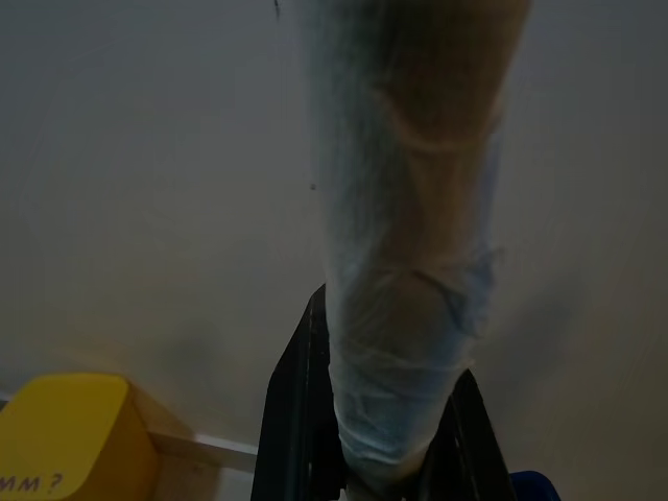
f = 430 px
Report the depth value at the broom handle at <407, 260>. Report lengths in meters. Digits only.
0.053
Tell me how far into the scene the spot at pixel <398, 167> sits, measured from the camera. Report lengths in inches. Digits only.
1.9
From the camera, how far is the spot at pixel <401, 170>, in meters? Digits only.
0.048
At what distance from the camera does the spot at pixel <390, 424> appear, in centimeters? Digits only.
6.1
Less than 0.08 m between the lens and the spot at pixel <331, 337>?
Yes
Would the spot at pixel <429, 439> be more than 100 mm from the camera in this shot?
No
